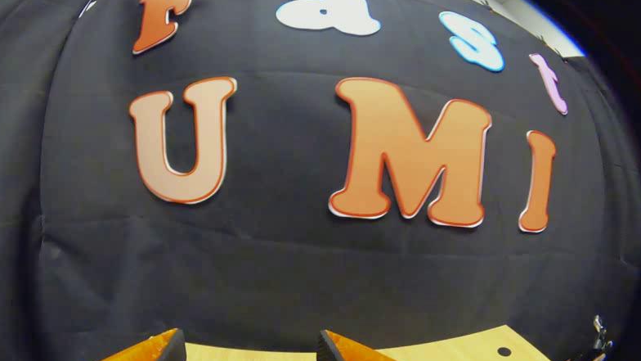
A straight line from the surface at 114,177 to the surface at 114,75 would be 33.4cm long.
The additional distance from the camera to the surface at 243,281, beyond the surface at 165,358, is 43.0cm.
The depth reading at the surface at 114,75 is 50.1cm.
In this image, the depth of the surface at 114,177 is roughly 50.2cm.
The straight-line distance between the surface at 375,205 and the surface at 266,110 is 31.5cm.
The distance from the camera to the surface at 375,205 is 54.1cm.
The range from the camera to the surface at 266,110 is 53.0cm.
